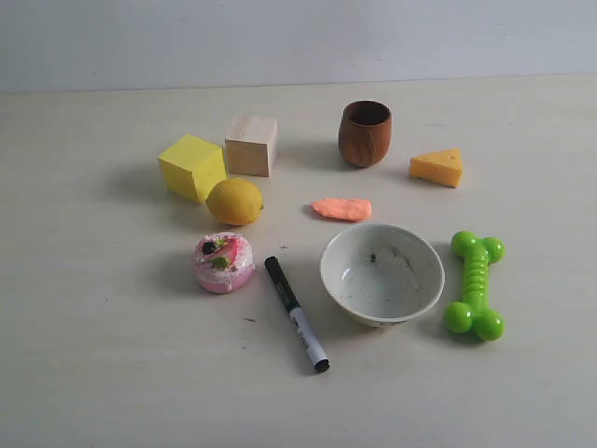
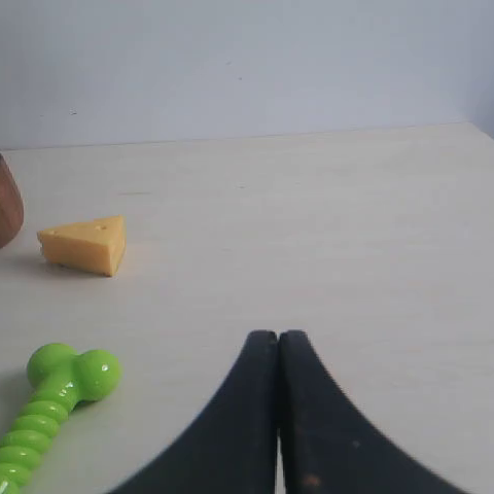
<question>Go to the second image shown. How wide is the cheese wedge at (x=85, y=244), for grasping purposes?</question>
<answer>1.6 inches</answer>
